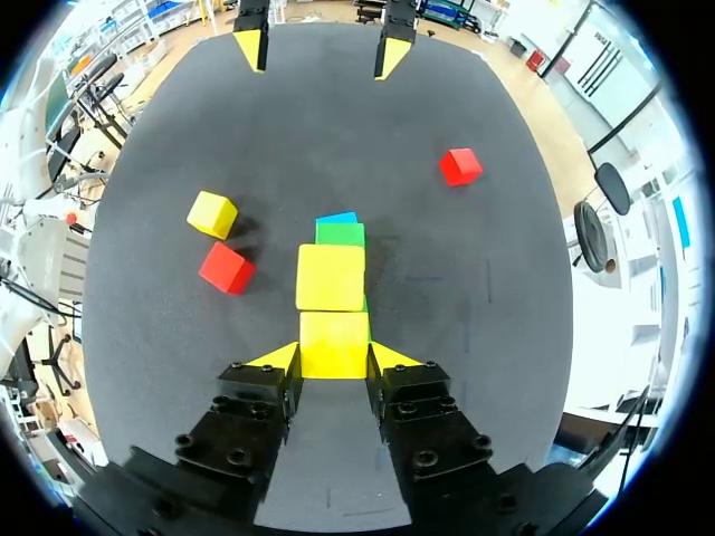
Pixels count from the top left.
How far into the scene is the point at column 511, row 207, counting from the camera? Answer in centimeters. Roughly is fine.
around 23 centimeters
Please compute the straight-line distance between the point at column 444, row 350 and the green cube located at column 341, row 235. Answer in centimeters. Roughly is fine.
around 14 centimeters
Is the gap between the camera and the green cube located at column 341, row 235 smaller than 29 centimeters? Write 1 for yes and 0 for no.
1
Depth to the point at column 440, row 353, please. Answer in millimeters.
around 187 millimeters
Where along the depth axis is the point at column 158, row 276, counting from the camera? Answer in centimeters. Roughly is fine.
around 18 centimeters
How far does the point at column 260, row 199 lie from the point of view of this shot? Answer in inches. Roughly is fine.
around 8 inches
